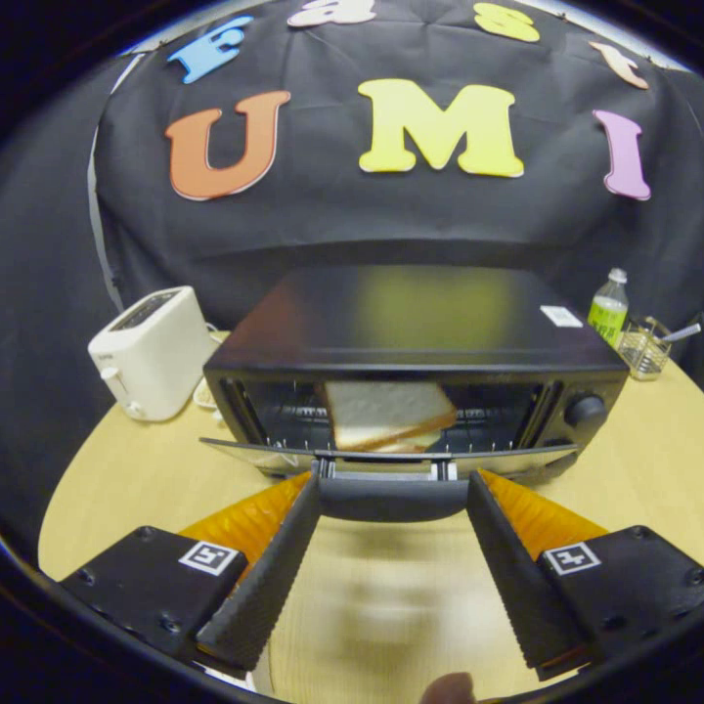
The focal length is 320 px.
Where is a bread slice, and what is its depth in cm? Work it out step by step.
Location: (382, 412)
Opposite edges: (329, 416), (456, 416)
Apparent size = 456 - 329 = 127 px
Real size ≈ 10.8 cm
Depth = focal length × real size / apparent size = 320 × 10.8 / 127 = 27.2 cm
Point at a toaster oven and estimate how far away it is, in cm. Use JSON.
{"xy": [500, 374], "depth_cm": 19.7}
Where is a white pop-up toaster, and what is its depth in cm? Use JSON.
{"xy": [152, 348], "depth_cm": 32.6}
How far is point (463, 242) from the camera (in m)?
0.64
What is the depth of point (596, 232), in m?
0.62
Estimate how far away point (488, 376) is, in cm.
19.8
